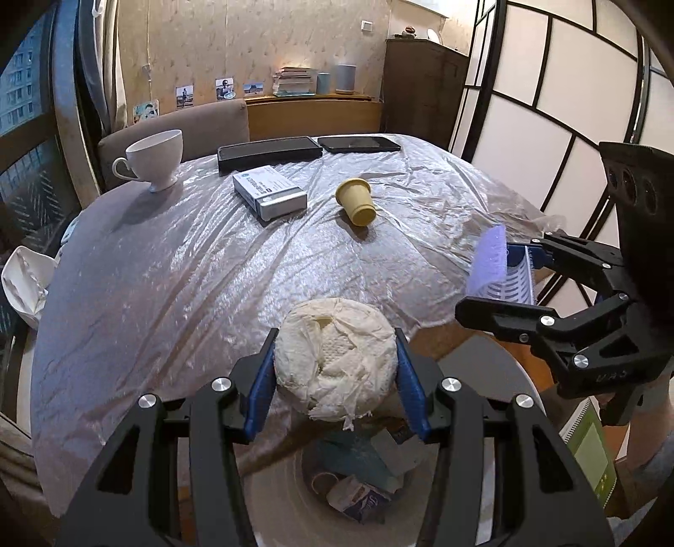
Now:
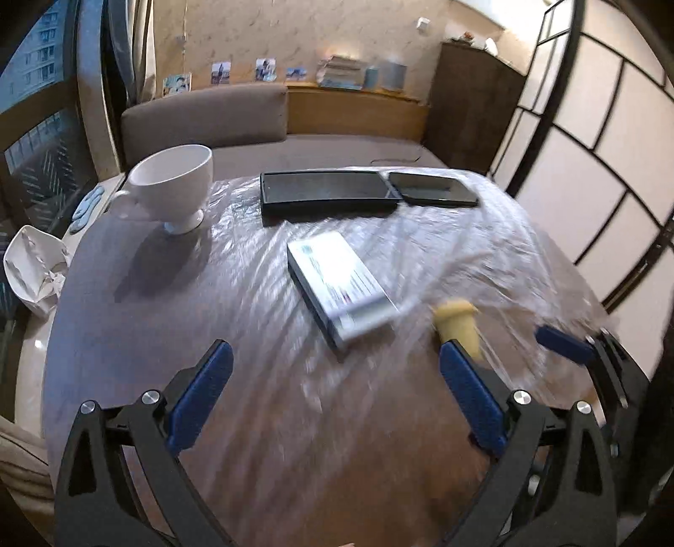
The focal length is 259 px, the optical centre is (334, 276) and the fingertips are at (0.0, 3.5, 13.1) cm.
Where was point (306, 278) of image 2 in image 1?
[243, 186]
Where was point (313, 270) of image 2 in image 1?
[248, 182]
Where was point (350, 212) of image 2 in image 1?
[283, 160]
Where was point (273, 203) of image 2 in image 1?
[226, 160]
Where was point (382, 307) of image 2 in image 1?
[294, 192]
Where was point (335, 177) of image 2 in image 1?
[273, 142]
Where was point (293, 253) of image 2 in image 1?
[236, 178]
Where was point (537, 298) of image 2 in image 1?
[449, 195]
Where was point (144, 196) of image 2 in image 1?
[135, 161]
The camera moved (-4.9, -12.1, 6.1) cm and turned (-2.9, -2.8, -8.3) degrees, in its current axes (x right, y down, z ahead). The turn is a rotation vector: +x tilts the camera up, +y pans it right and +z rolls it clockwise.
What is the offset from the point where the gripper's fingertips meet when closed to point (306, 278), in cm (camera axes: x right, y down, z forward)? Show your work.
Same point in image 1: (243, 186)
Lens distortion: too large to triangulate
Estimated depth: about 18.9 cm
Right of the camera = (x - centre x) * depth / focal length = (306 - 334) * 18.9 / 259 = -2.0 cm
Down from the camera = (y - centre y) * depth / focal length = (278 - 276) * 18.9 / 259 = 0.1 cm
From the fingertips = (right, down, depth) - fingertips = (-2.0, 0.1, 18.9) - (0.0, 3.5, 13.1) = (-2.0, -3.4, 5.8) cm
Would closing now pinch that exact spot? no
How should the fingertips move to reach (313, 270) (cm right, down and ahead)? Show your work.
Same point in image 1: (248, 182)
Lens distortion: too large to triangulate
Estimated depth: about 19.4 cm
Right of the camera = (x - centre x) * depth / focal length = (313 - 334) * 19.4 / 259 = -1.6 cm
Down from the camera = (y - centre y) * depth / focal length = (270 - 276) * 19.4 / 259 = -0.4 cm
From the fingertips = (right, down, depth) - fingertips = (-1.6, -0.4, 19.4) - (0.0, 3.5, 13.1) = (-1.6, -3.9, 6.3) cm
Would closing now pinch that exact spot? no
